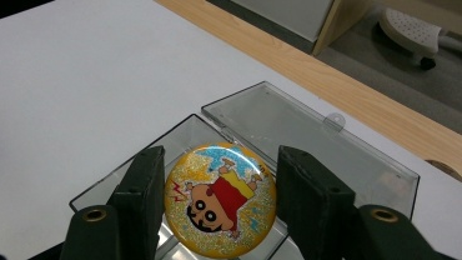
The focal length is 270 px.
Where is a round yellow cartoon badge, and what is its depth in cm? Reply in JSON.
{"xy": [220, 191], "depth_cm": 8.7}
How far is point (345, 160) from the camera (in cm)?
26.3
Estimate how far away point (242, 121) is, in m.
0.25
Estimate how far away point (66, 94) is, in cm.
30.6
